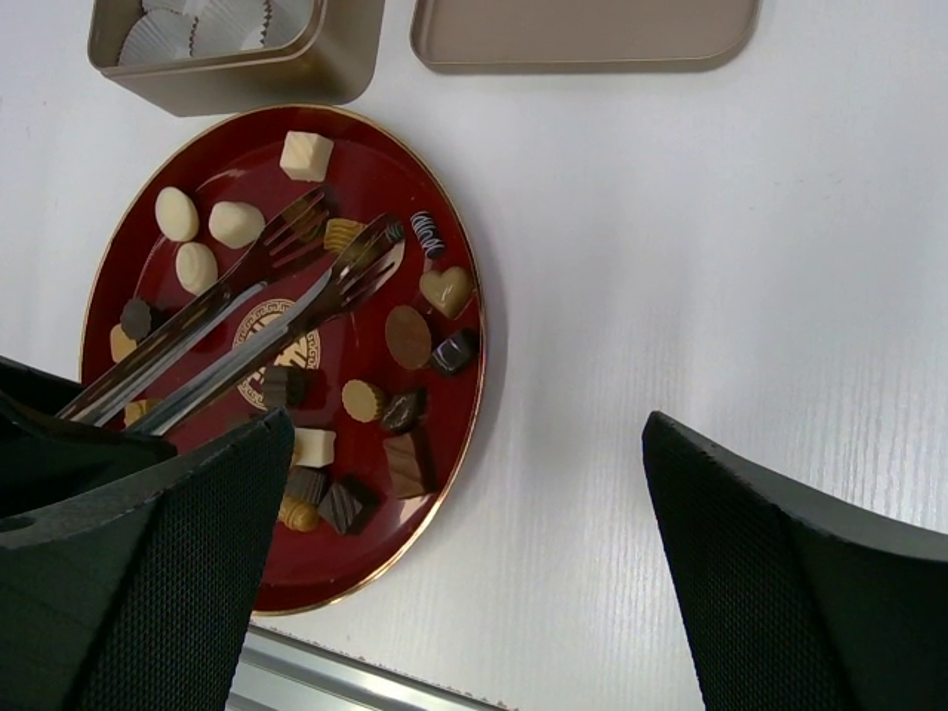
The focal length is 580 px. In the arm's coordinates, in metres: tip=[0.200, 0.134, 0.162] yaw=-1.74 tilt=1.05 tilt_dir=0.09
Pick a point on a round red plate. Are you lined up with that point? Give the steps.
Round red plate: pixel (388, 166)
Going straight down, the gripper lands at: (592, 425)
Error right in the image ≈ -0.116 m
Error up in the image ≈ 0.150 m
Image right, in the arm's axes = (cos(yaw), sin(yaw)) = (cos(-1.74), sin(-1.74)) = (-0.168, -0.986)
Image up, in the arm's axes = (-sin(yaw), cos(yaw)) = (0.986, -0.168)
Move = error right × image right + error up × image up = -0.116 × (-0.168, -0.986) + 0.150 × (0.986, -0.168) = (0.167, 0.089) m
Goal = tip + move = (0.200, 0.134) + (0.167, 0.089) = (0.367, 0.223) m
Distance to move = √(0.167² + 0.089²) = 0.189 m
Lined up (within 0.02 m)? 0.189 ≥ 0.02, so no
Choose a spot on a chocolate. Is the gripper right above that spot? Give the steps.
Chocolate: pixel (408, 338)
Going straight down, the gripper lands at: (592, 425)
Error right in the image ≈ -0.092 m
Error up in the image ≈ 0.044 m
Image right, in the arm's axes = (cos(yaw), sin(yaw)) = (cos(-1.74), sin(-1.74)) = (-0.168, -0.986)
Image up, in the arm's axes = (-sin(yaw), cos(yaw)) = (0.986, -0.168)
Move = error right × image right + error up × image up = -0.092 × (-0.168, -0.986) + 0.044 × (0.986, -0.168) = (0.059, 0.083) m
Goal = tip + move = (0.200, 0.134) + (0.059, 0.083) = (0.259, 0.217) m
Distance to move = √(0.059² + 0.083²) = 0.102 m
Lined up (within 0.02 m)? 0.102 ≥ 0.02, so no
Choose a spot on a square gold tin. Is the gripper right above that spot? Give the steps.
Square gold tin: pixel (267, 82)
Going straight down, the gripper lands at: (592, 425)
Error right in the image ≈ -0.180 m
Error up in the image ≈ 0.200 m
Image right, in the arm's axes = (cos(yaw), sin(yaw)) = (cos(-1.74), sin(-1.74)) = (-0.168, -0.986)
Image up, in the arm's axes = (-sin(yaw), cos(yaw)) = (0.986, -0.168)
Move = error right × image right + error up × image up = -0.180 × (-0.168, -0.986) + 0.200 × (0.986, -0.168) = (0.227, 0.144) m
Goal = tip + move = (0.200, 0.134) + (0.227, 0.144) = (0.427, 0.278) m
Distance to move = √(0.227² + 0.144²) = 0.269 m
Lined up (within 0.02 m)? 0.269 ≥ 0.02, so no
